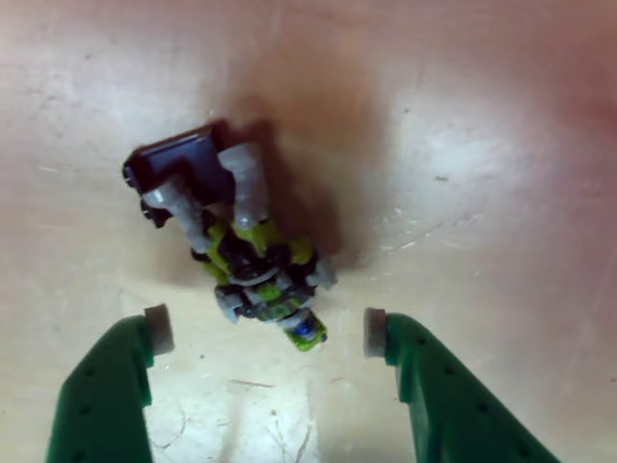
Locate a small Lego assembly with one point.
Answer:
(232,232)

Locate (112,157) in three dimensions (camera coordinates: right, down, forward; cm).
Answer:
(-5.9, -2.4, 10.3)

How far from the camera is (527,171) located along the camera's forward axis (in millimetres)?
108

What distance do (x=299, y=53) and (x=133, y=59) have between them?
0.148 feet

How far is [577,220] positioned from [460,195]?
44 millimetres

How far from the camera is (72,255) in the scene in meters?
0.117

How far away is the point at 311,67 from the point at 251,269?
0.199ft

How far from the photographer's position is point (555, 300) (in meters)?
0.132

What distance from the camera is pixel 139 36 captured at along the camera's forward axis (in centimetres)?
8.8

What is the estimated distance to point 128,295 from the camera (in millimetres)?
125

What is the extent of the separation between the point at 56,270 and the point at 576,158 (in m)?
0.180

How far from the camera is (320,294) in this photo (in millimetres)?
128

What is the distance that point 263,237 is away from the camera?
10.1 centimetres

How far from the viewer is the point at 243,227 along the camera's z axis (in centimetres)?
9.8

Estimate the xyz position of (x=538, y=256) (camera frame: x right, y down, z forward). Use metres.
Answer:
(0.084, 0.007, 0.122)
